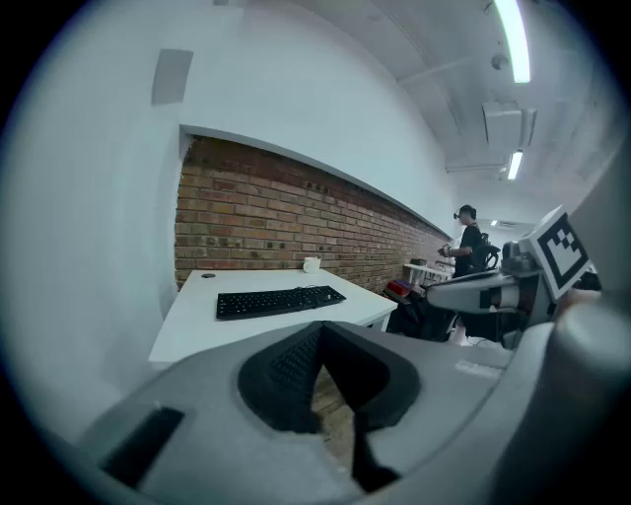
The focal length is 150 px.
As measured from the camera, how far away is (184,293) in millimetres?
417

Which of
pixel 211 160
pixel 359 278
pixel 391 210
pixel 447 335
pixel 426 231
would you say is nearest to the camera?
pixel 211 160

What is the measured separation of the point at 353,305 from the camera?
1.817ft

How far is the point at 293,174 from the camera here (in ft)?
2.79

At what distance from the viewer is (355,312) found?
0.50 metres

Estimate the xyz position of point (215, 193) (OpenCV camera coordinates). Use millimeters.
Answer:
(-516, -294, 645)

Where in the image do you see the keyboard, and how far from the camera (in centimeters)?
[278, 301], 46.6 centimeters

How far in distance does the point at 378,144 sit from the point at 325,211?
730 millimetres

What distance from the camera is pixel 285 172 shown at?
82.0 cm

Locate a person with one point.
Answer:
(468,242)

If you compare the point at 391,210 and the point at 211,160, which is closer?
the point at 211,160

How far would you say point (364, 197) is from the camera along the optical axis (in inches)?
47.66

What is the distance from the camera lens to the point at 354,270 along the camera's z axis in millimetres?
1286

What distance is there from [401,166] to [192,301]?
1809 mm

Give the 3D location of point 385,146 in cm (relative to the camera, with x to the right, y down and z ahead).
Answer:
(59.4, -91.1, 106.9)

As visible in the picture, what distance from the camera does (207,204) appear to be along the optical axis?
634mm

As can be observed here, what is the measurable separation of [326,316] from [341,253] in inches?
29.66

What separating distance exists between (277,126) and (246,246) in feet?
2.11

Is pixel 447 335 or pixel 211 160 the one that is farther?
pixel 447 335
